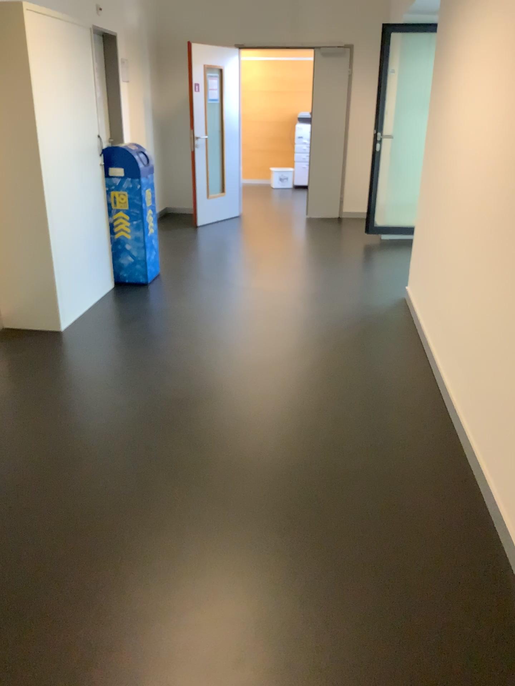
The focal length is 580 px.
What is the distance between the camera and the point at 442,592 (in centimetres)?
178

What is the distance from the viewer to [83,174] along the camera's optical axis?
404 centimetres

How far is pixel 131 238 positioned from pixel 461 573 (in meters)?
3.51

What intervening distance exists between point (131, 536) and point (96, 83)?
3465 millimetres

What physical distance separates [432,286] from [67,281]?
2.31m

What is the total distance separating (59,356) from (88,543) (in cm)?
167

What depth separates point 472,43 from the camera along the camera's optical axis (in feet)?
9.28

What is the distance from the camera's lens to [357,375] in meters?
3.19

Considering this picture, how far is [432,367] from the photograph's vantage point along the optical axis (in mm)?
3258

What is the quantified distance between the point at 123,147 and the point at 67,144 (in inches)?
34.8

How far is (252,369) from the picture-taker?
3.25 meters

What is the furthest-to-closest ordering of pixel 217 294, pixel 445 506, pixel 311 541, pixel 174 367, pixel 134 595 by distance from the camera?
pixel 217 294
pixel 174 367
pixel 445 506
pixel 311 541
pixel 134 595

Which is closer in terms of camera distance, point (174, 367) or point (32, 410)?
point (32, 410)

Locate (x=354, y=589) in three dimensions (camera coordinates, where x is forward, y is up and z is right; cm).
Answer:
(179, -79, 30)

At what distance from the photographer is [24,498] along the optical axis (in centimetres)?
218

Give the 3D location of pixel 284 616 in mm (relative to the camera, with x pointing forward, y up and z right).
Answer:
(1695, -821, 81)

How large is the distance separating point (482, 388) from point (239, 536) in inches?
45.0

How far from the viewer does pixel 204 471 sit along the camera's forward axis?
2355 mm

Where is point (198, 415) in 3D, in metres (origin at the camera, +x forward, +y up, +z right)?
(2.78, -0.38, -0.28)

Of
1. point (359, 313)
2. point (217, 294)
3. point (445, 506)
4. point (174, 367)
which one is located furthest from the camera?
point (217, 294)

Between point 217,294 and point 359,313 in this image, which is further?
point 217,294

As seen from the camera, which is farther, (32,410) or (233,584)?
(32,410)

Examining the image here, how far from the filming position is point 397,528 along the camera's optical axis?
6.73 ft
